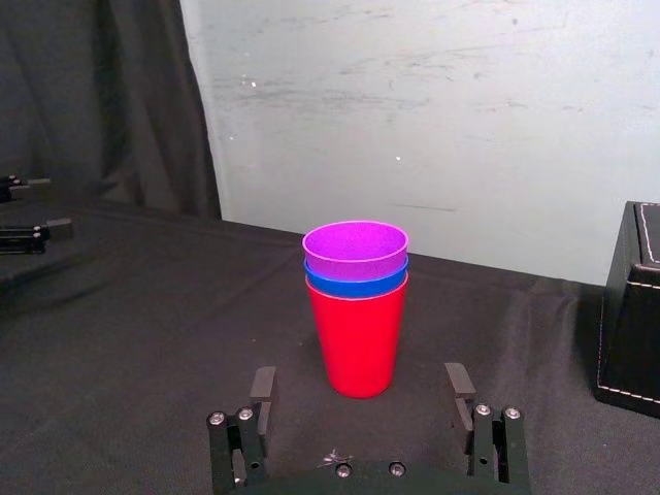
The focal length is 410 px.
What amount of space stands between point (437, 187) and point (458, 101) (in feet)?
0.478

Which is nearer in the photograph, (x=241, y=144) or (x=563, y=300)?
(x=563, y=300)

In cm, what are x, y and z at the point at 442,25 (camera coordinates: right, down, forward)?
(16.8, -35.3, 62.1)

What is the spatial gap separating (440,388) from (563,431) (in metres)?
0.074

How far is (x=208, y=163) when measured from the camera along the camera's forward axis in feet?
3.025

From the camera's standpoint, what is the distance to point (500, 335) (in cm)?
32.1

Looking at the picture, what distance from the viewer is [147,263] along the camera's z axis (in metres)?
0.485

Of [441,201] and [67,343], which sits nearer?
[67,343]

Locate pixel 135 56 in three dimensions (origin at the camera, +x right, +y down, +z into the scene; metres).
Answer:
(-0.395, -0.394, 0.801)

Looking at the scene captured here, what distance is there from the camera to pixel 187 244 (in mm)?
530

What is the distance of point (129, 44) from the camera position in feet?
2.597

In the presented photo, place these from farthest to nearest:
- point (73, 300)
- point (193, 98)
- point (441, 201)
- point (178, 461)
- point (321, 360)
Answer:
point (193, 98)
point (441, 201)
point (73, 300)
point (321, 360)
point (178, 461)

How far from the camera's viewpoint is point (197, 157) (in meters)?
0.905

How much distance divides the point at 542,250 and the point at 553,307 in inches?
14.17

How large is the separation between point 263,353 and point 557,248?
0.547 metres

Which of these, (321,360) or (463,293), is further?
(463,293)

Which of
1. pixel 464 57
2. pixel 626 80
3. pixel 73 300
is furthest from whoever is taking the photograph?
pixel 464 57

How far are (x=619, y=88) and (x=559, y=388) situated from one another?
482mm

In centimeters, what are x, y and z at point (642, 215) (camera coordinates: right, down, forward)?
(21.5, -2.7, 28.0)

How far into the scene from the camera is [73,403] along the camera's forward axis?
0.910 feet

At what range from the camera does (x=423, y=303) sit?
37.0 centimetres

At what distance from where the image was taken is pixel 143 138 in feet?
2.806

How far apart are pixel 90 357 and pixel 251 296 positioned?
0.470 ft
